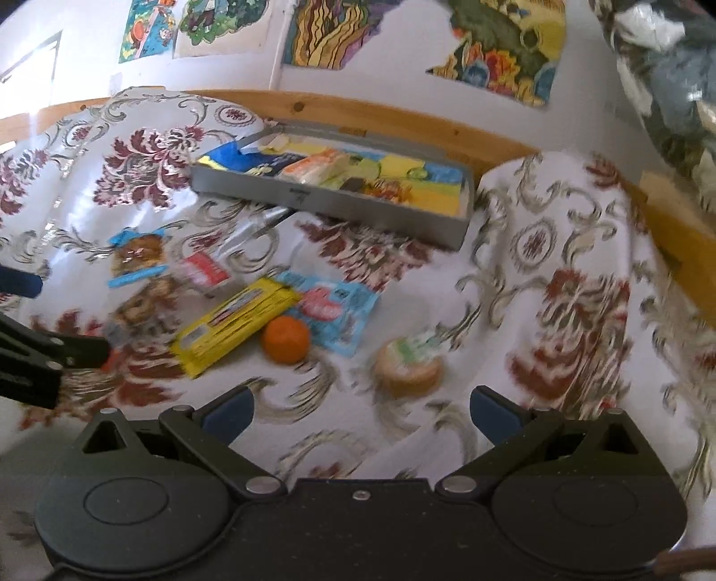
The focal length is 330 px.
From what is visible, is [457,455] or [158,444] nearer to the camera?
[158,444]

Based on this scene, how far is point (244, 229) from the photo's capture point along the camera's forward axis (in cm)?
32.6

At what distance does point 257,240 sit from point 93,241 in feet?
0.67

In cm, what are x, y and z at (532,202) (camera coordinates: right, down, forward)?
(21.1, -13.1, 36.3)

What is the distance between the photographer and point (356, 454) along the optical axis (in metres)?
0.18

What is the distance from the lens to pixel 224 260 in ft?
0.98

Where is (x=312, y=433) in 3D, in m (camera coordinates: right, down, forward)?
(-0.028, 0.072, 0.182)

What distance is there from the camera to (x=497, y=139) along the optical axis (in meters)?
0.48

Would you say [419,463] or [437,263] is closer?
[419,463]

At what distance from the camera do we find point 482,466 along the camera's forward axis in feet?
0.20

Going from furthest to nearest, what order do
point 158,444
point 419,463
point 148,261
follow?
1. point 148,261
2. point 419,463
3. point 158,444

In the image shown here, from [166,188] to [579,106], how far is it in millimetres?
717

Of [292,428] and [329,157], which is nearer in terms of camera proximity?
[292,428]

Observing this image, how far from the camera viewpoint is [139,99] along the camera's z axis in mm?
390

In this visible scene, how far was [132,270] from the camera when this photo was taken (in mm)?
275

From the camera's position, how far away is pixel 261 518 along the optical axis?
4.6 centimetres

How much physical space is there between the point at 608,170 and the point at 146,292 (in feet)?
1.80

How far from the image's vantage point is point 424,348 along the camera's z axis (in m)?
0.23

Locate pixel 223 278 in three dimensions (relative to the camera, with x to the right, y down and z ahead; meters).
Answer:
(-0.119, -0.026, 0.270)

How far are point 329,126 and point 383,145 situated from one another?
0.10 meters

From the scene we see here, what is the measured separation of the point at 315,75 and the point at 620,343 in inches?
25.92

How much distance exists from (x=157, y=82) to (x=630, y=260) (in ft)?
3.19

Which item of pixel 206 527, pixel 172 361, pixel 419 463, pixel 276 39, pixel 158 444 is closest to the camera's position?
pixel 206 527
